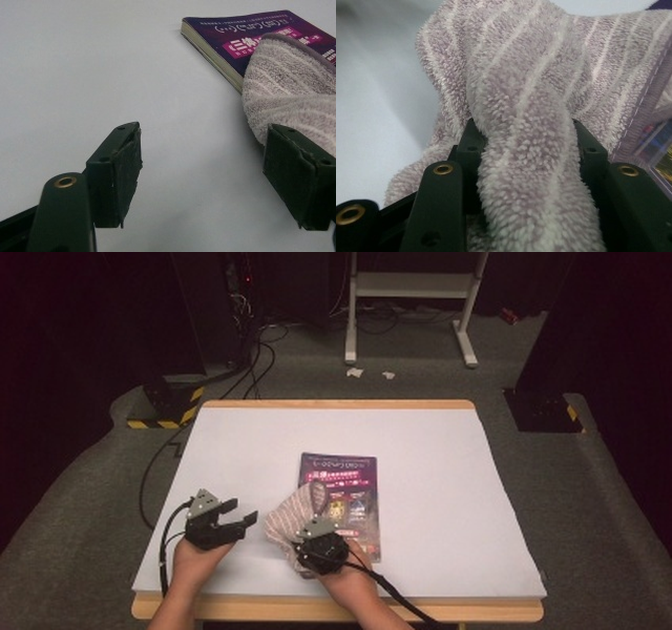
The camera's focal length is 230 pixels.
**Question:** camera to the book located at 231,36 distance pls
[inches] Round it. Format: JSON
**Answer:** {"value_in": 10}

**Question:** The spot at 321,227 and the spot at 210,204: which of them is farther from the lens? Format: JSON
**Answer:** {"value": "spot at 210,204"}

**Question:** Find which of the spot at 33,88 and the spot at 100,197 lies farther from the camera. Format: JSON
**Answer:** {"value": "spot at 33,88"}

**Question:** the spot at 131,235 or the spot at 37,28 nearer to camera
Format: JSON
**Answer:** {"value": "spot at 131,235"}

